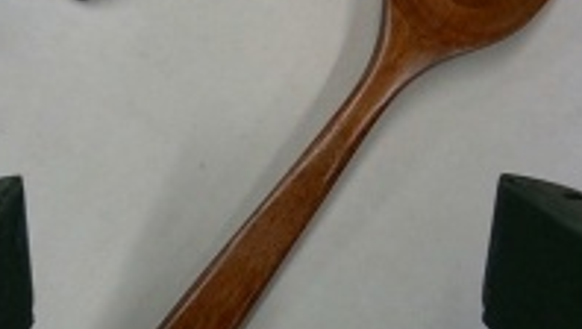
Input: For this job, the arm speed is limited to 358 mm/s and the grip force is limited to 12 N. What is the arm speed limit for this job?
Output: 358 mm/s
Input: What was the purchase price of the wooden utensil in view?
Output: The purchase price cannot be determined from the photo.
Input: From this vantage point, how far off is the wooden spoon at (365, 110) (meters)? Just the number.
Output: 0.154
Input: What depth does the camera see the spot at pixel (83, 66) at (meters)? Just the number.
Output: 0.153
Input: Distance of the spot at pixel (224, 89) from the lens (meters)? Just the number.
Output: 0.158
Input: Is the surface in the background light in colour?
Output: Yes, it is light.
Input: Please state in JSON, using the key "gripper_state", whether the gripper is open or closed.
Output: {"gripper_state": "open"}
